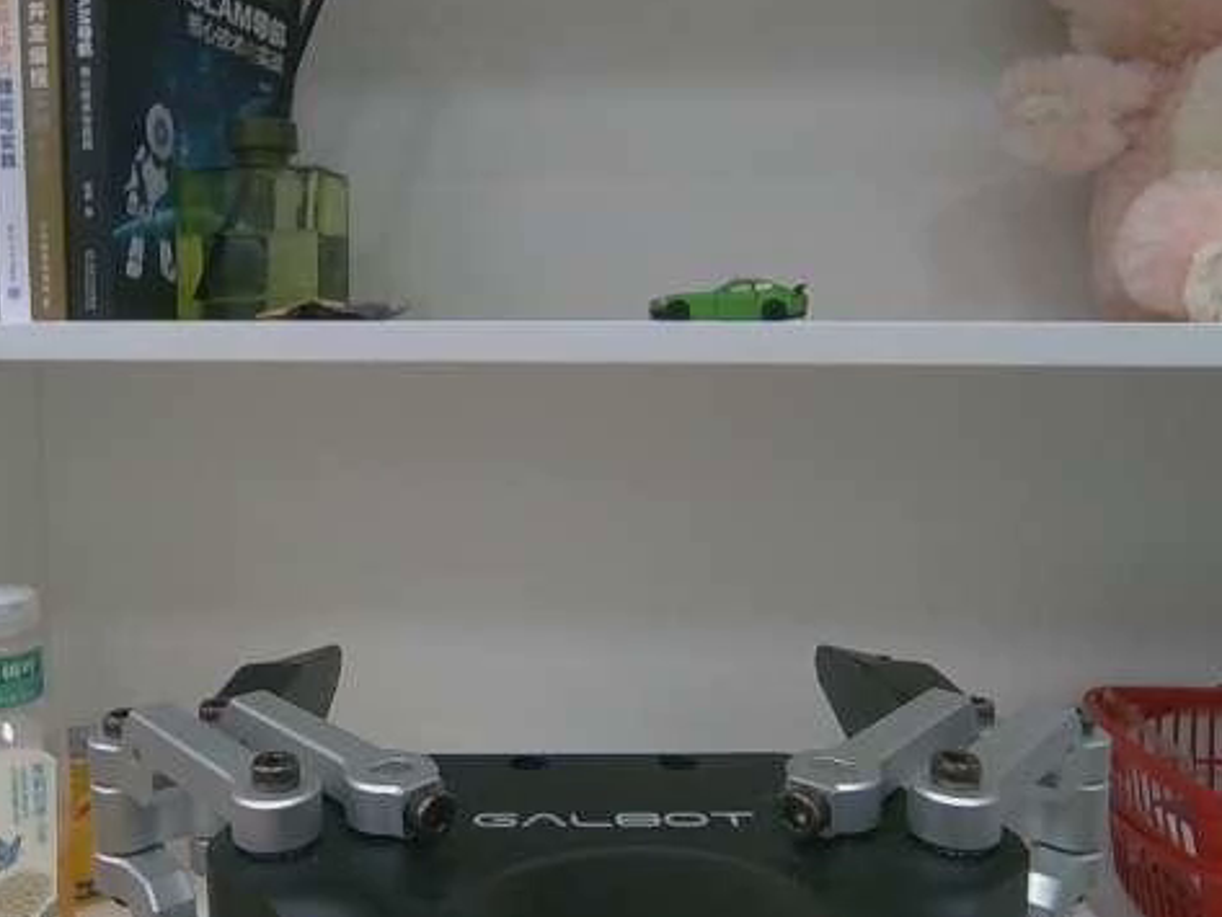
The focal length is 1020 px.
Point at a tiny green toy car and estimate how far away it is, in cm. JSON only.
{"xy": [740, 300], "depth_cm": 52.6}
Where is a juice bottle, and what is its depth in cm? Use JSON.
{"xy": [3, 778], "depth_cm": 51.7}
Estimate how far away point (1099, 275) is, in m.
0.58
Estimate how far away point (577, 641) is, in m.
0.70
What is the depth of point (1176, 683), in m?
0.66
